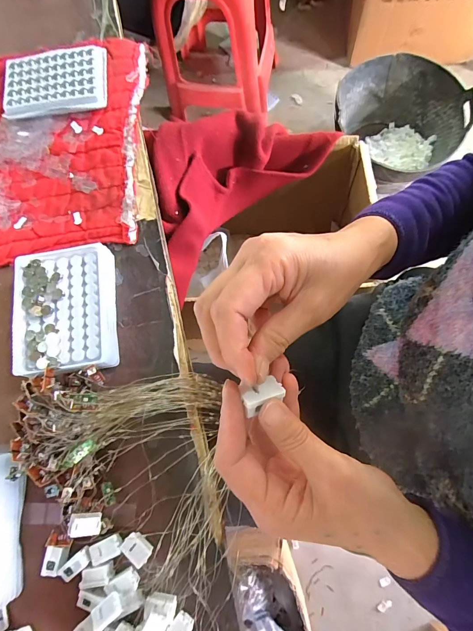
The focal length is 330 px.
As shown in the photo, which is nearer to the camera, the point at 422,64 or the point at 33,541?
the point at 33,541

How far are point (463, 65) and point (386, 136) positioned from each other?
1.666ft

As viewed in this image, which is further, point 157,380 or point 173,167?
point 173,167

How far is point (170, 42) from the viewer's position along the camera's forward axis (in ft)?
3.746

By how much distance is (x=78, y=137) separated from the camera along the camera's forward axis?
0.443m

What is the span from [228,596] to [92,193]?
45.3 centimetres

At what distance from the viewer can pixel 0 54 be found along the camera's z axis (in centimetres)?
50.8

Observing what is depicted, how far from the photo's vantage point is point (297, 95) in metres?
1.331

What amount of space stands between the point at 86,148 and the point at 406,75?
1.165 meters

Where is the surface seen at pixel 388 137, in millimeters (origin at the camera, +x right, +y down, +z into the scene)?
(553, -635, 1195)

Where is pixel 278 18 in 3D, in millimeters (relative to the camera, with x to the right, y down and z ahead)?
(179, -1193, 1402)

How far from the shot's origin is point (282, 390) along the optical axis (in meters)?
0.191

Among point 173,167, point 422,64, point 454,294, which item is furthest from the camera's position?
point 422,64

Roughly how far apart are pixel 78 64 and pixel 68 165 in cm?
14.5

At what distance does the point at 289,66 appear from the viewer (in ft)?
4.583

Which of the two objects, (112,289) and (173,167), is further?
(173,167)

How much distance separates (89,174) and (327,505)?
442 mm

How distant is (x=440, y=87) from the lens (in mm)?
1077

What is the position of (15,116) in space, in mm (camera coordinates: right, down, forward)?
(-281, -251, 454)

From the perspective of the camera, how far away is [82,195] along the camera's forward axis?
419 millimetres

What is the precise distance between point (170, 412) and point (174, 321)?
3.95 inches

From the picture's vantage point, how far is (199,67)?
1.434 metres

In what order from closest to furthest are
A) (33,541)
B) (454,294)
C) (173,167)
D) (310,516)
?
(310,516), (454,294), (33,541), (173,167)
